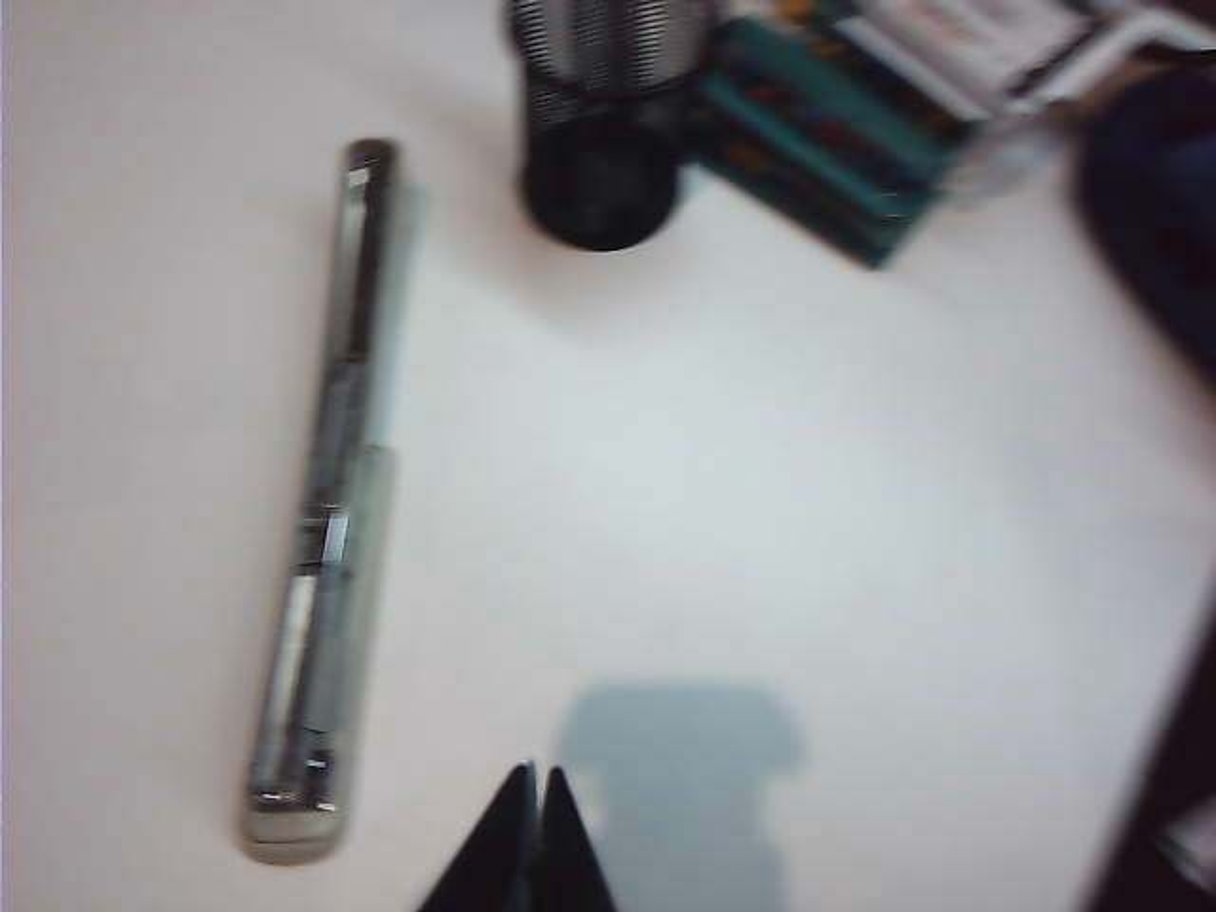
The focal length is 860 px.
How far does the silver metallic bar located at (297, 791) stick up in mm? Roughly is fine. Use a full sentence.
In this pose, the height of the silver metallic bar located at (297, 791) is 41 millimetres.
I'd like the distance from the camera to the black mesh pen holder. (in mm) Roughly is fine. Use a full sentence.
From where the picture was taken, the black mesh pen holder is about 335 millimetres away.
